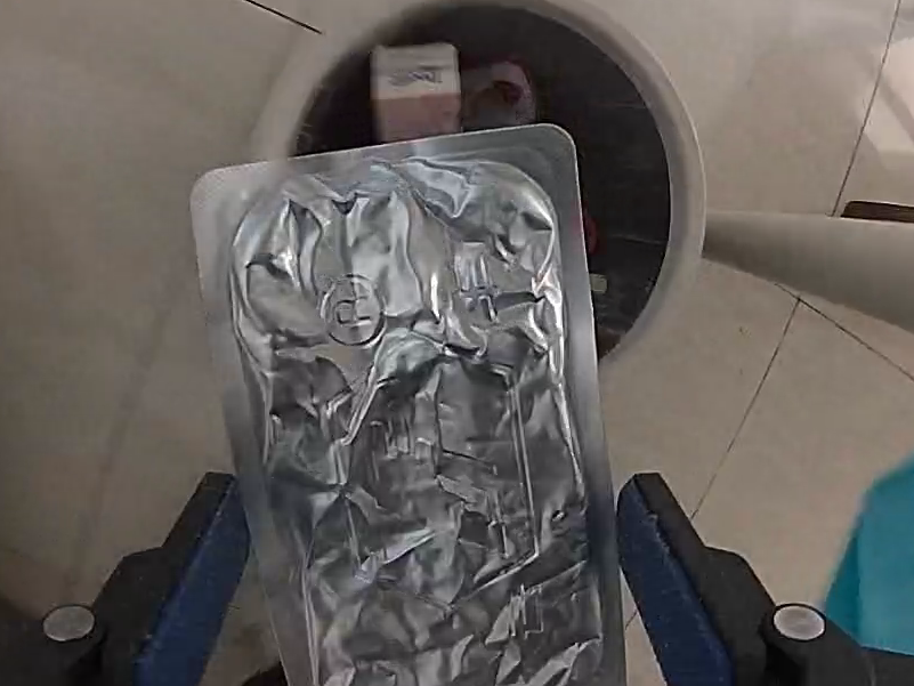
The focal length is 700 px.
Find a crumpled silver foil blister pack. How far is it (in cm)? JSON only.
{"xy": [414, 427], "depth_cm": 12.0}
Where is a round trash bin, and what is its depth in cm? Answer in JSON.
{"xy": [677, 164], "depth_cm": 35.4}
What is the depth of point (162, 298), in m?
0.583
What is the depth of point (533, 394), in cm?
12.1
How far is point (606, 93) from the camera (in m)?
0.372
